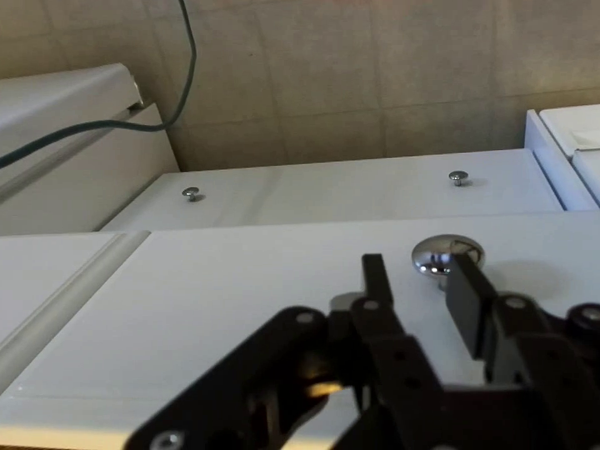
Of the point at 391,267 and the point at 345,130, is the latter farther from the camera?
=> Yes.
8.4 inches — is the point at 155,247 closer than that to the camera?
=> No.
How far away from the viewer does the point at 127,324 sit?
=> 8.6 inches.
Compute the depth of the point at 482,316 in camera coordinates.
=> 5.2 inches.
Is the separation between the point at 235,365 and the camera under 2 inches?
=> No.
